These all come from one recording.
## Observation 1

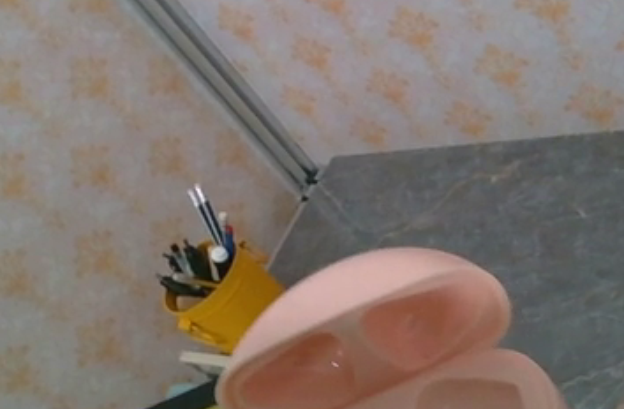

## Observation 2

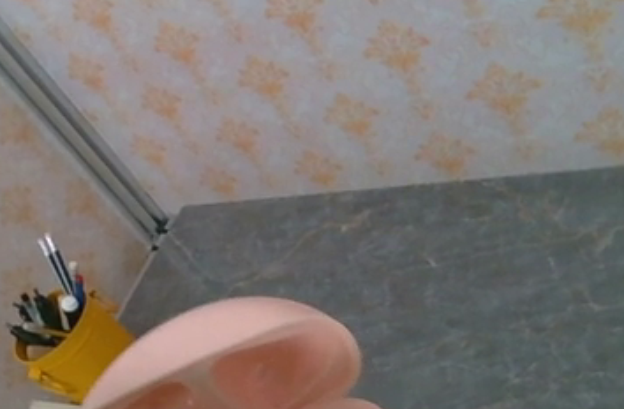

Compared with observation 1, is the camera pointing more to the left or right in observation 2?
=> right
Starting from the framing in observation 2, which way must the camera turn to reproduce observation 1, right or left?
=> left
